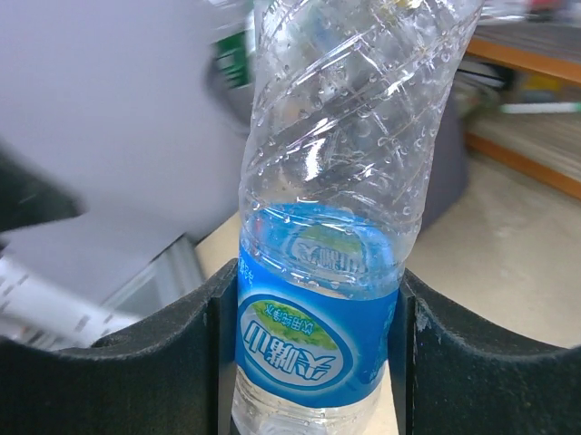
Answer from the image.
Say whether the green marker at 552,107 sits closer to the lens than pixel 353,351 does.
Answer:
Nope.
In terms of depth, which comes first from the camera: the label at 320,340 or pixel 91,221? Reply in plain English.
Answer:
Depth-wise, of the label at 320,340 and pixel 91,221, the nearer is the label at 320,340.
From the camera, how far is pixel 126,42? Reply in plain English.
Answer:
In camera coordinates, pixel 126,42 has a depth of 58.3 centimeters.
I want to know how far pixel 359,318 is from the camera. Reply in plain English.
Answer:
The camera sees pixel 359,318 at a depth of 10.0 centimeters.
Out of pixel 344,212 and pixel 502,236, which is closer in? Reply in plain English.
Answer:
From the camera's viewpoint, the closer of pixel 344,212 and pixel 502,236 is pixel 344,212.
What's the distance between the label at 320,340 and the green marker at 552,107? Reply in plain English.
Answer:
The actual distance between the label at 320,340 and the green marker at 552,107 is close to 58.1 centimeters.
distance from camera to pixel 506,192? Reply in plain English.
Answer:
The camera is separated from pixel 506,192 by 52.1 centimeters.
